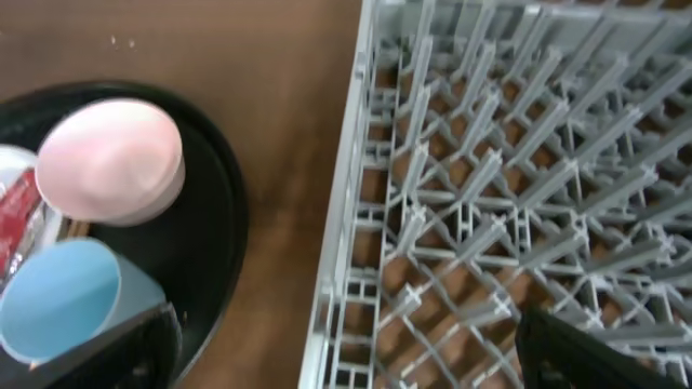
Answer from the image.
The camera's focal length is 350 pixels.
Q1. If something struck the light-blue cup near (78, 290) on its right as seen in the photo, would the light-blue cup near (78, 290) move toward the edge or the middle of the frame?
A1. the edge

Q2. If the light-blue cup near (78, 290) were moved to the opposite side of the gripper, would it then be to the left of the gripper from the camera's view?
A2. no

